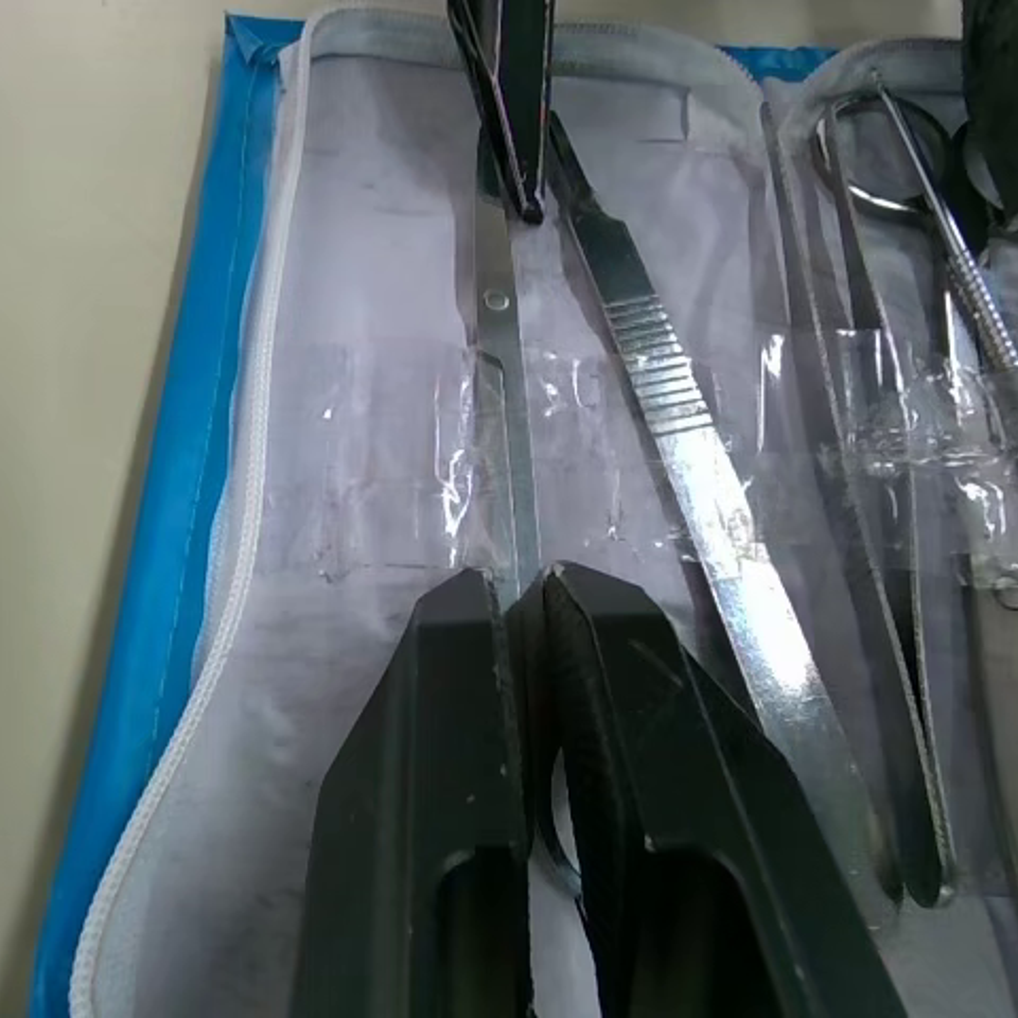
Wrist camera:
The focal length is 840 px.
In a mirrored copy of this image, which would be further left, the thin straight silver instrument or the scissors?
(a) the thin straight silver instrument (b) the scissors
b
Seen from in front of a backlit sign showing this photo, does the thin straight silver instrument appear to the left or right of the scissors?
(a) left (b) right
a
